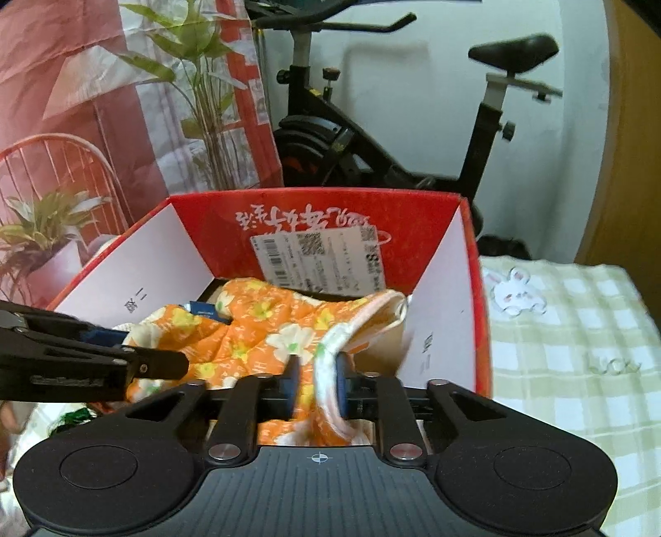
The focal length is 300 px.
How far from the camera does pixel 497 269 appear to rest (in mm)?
348

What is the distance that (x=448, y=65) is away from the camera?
2.530 feet

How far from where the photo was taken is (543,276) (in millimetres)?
325

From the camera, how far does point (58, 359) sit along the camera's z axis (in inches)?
3.45

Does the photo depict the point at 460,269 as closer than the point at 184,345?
Yes

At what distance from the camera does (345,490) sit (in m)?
0.046

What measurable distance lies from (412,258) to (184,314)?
19.6 cm

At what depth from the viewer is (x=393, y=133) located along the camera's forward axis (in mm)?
1046

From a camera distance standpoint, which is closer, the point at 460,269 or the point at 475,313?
the point at 475,313

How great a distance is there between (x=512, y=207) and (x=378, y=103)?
0.639m

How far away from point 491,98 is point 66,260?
1.060 meters

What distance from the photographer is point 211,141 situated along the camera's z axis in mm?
724

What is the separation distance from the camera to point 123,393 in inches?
4.61

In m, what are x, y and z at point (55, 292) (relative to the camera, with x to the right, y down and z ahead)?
(-0.555, 0.007, 0.483)

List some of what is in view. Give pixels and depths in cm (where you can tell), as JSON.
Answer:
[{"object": "box", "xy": [314, 207], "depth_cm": 26.9}, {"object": "leafy plant", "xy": [198, 83], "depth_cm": 61.8}, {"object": "cloth", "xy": [256, 335], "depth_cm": 23.0}, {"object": "green-and-white checked tablecloth", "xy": [578, 351]}]

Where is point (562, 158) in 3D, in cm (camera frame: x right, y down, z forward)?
(79.0, -41.7, 68.5)

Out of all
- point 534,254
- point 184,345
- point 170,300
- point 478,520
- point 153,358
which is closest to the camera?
point 478,520

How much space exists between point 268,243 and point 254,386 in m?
0.238
